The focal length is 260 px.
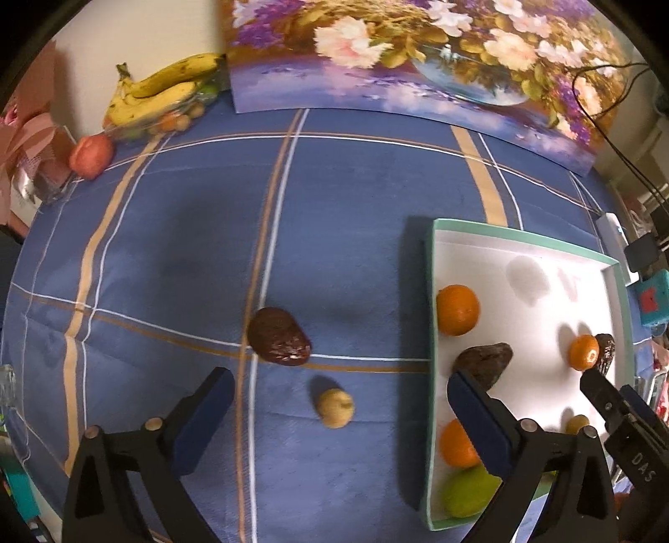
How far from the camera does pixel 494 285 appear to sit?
0.628 ft

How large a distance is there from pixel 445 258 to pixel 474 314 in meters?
0.059

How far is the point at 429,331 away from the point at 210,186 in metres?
0.243

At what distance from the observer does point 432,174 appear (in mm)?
226

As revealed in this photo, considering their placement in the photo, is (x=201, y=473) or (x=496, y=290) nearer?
(x=201, y=473)

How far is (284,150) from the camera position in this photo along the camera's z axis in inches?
9.25

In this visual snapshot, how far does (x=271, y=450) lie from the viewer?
0.152 metres

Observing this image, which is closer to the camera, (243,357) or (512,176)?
(243,357)

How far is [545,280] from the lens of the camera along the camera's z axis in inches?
7.64

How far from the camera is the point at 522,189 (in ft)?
0.755

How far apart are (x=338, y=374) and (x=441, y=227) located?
0.136 meters

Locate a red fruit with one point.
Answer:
(91,156)

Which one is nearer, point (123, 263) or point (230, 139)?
point (123, 263)

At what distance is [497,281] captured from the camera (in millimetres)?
192

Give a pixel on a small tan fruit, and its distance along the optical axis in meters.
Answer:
(335, 408), 0.148 meters

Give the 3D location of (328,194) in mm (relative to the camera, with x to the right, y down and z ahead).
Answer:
(-9, -87, 215)

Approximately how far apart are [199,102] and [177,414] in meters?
0.388

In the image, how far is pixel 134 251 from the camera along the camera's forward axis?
0.645ft

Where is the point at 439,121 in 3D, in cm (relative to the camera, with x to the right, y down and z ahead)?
(13.5, -23.1, 26.8)
